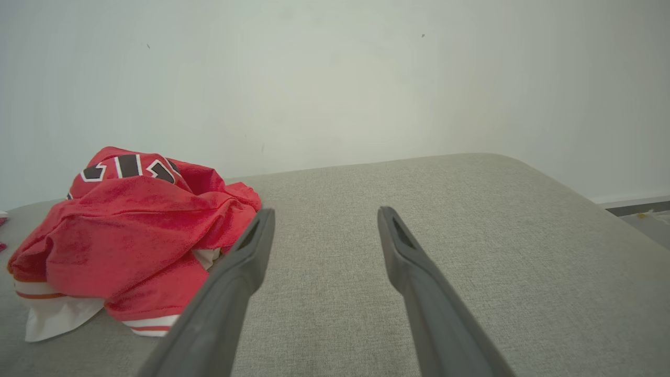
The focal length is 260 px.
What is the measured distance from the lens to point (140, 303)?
0.629 ft

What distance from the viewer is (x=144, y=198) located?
0.200m

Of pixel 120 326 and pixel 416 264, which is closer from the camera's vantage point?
pixel 416 264

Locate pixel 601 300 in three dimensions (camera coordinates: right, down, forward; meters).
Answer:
(0.209, 0.073, 0.193)

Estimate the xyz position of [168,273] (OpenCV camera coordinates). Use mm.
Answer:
(-132, 52, 201)

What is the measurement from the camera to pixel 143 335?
199mm

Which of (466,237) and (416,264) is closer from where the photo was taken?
(416,264)

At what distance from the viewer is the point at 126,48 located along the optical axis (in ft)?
1.683

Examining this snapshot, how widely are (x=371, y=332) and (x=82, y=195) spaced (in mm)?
255

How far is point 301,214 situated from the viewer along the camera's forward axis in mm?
317

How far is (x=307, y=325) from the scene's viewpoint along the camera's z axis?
197 mm

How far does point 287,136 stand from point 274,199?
0.978 ft

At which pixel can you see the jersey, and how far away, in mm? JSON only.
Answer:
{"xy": [121, 230], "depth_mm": 185}

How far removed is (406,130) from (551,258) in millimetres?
445

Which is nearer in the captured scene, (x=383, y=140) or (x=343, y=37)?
(x=343, y=37)

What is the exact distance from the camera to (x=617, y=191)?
0.704m

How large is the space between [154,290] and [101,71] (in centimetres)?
61.4

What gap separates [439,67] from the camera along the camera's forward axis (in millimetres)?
549
